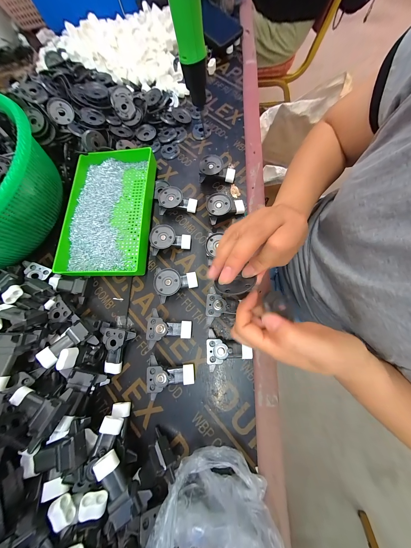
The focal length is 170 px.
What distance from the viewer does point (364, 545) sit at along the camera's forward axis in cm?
67.3

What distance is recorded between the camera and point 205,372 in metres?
0.260

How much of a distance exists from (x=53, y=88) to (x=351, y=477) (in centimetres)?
172.0

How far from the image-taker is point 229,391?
0.820 ft

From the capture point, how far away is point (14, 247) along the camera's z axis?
0.940ft

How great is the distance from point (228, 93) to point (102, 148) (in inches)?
12.18

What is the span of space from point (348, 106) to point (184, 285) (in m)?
0.361

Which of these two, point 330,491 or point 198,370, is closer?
point 198,370

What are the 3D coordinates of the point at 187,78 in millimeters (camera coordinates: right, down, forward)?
(-23, -257, 228)

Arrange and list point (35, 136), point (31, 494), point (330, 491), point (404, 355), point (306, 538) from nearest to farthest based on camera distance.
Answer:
point (404, 355)
point (31, 494)
point (35, 136)
point (306, 538)
point (330, 491)

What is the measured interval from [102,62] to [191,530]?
0.803 metres

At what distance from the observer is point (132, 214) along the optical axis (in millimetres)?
328

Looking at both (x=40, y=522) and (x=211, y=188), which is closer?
(x=40, y=522)

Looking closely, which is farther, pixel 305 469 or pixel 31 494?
pixel 305 469

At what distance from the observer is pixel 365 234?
193 millimetres

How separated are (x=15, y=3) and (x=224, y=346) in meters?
1.073

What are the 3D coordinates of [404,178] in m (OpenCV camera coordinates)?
(0.183, -0.088, 0.160)

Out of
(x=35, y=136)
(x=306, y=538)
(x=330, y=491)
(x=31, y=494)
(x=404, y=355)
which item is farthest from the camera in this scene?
(x=330, y=491)

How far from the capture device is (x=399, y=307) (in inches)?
6.60

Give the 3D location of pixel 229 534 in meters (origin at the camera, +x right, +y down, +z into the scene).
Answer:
(0.022, 0.241, 0.161)

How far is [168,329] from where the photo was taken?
10.30 inches

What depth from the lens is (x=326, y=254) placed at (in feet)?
0.834

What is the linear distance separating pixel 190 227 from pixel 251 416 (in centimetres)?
30.7
